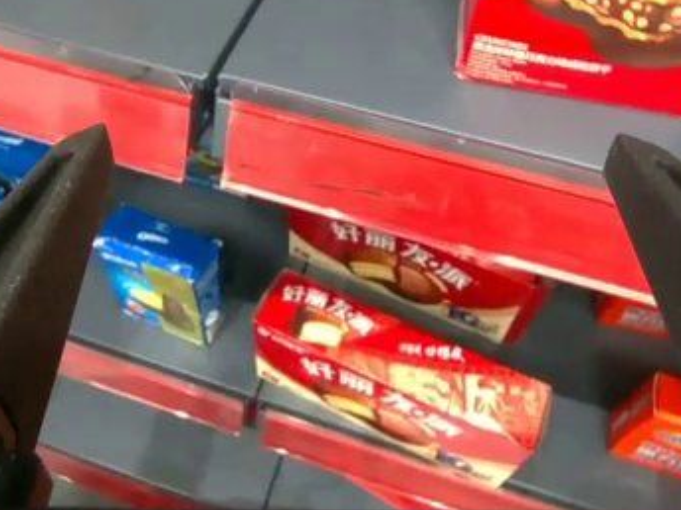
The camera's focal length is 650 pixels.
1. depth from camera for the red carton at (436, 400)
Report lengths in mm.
501
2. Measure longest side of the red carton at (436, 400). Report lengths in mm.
236
